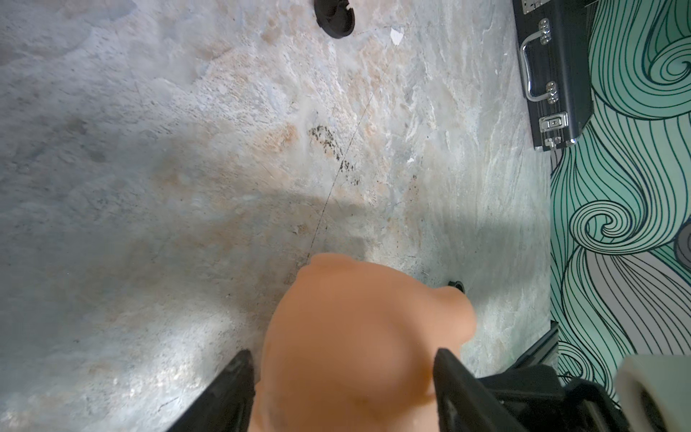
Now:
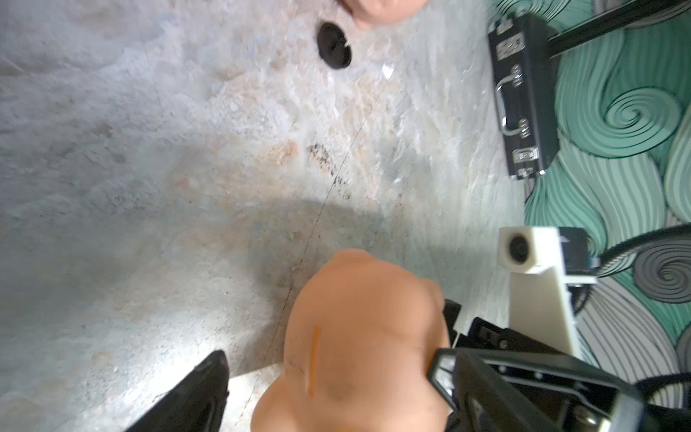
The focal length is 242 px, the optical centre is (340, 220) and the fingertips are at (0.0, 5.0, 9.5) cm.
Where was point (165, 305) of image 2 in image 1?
[163, 312]
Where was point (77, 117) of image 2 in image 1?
[44, 113]
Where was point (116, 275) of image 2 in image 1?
[106, 285]
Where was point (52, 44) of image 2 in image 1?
[7, 30]
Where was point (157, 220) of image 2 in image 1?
[146, 222]
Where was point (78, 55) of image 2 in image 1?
[37, 40]
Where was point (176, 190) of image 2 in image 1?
[165, 187]
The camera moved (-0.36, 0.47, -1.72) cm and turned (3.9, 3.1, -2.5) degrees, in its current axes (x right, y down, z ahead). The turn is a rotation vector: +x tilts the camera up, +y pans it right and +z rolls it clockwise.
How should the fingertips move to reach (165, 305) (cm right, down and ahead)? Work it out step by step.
Same point in image 1: (163, 312)
Lens distortion: small
Without the rotation = (163, 312) rotated by (-3.9, -3.1, 2.5) degrees = (132, 327)
Shift in x = 132 - 165 = -33 px
Pixels from centre = 132 - 340 = -208 px
Depth = (focal length * move right - pixels from centre * move ahead) / shift = (242 * (-0.36) - (-208) * (-1.72)) / (-33) = (-87.12 - 357.76) / (-33) = -444.88 / (-33) = 13.5 cm
Right of the camera ≈ -9.7 cm
Down from the camera ≈ 4.4 cm
From the fingertips = (right, down, depth) - fingertips = (-9.7, 4.4, 13.5) - (0.0, 5.0, 9.5) = (-9.7, -0.6, 4.0) cm
Between the fingers? no
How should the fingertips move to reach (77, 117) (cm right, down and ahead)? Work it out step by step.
Same point in image 1: (44, 113)
Lens distortion: small
Without the rotation = (44, 113) rotated by (-3.9, -3.1, 2.5) degrees = (24, 112)
Shift in x = 24 - 77 = -53 px
Pixels from centre = 24 - 340 = -316 px
Depth = (focal length * move right - pixels from centre * move ahead) / shift = (242 * (-0.36) - (-316) * (-1.72)) / (-53) = (-87.12 - 543.52) / (-53) = -630.64 / (-53) = 11.9 cm
Right of the camera ≈ -13.0 cm
Down from the camera ≈ -4.8 cm
From the fingertips = (right, down, depth) - fingertips = (-13.0, -4.8, 11.9) - (0.0, 5.0, 9.5) = (-13.0, -9.8, 2.4) cm
Between the fingers? no
